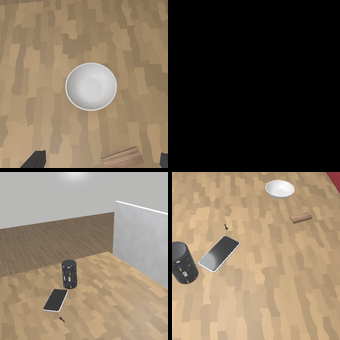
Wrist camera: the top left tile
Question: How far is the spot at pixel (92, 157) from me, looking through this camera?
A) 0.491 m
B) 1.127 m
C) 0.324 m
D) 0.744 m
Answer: C)

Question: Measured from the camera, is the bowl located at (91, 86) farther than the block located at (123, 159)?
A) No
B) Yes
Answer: B)

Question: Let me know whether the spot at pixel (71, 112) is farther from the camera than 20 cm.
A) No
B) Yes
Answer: B)

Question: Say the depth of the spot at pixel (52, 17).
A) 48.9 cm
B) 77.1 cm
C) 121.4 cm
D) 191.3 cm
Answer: A)

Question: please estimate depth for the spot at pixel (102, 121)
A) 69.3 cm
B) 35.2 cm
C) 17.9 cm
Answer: B)

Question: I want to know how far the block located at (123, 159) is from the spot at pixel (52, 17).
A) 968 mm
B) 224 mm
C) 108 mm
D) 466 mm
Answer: D)

